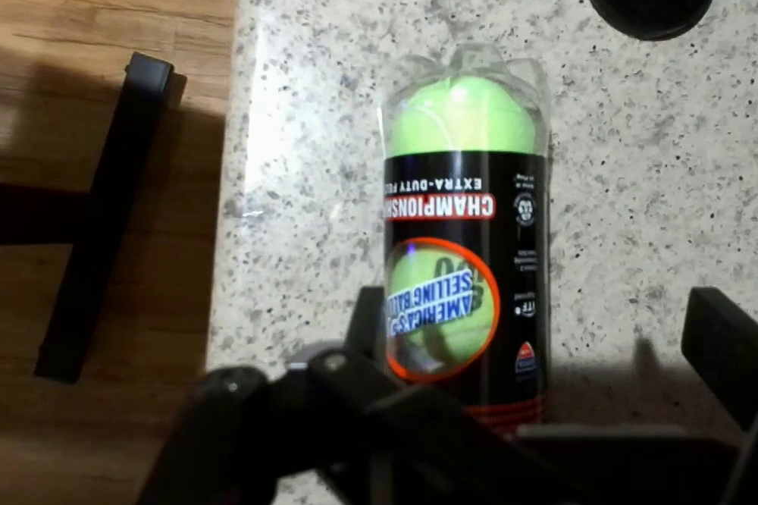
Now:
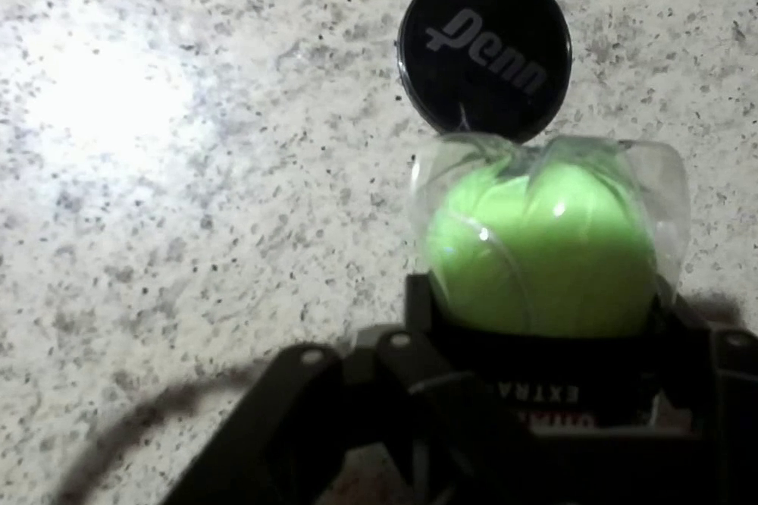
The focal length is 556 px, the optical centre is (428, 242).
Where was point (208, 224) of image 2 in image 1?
hidden
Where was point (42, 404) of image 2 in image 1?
[331, 232]
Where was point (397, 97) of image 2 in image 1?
[580, 0]
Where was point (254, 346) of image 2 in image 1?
hidden
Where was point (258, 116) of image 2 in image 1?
[478, 17]
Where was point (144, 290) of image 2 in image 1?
hidden
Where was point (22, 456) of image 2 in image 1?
[318, 270]
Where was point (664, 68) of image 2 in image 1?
out of view
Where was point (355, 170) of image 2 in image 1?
[550, 58]
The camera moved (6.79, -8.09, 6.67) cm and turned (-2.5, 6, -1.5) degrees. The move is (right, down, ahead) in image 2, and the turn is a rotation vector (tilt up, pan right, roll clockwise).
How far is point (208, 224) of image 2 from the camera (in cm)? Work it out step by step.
In image 1: hidden, so can't triangulate
Depth ≈ 22.3 cm
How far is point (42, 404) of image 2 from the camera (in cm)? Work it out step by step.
In image 1: (331, 232)
Lens distortion: small
Corrected for the turn = (331, 232) rotated by (2.5, -6, 1.5) degrees = (270, 204)
Disparity in x = 270 - 42 = 228 px
Pixels from centre = 270 - 428 = -158 px
Depth = (focal length · move right - pixels from centre · move ahead) / disparity = (556 · 6.79 - (-158) · 6.67) / 228 = (3775.24 - (-1053.86)) / 228 = 4829.1 / 228 = 21.2 cm
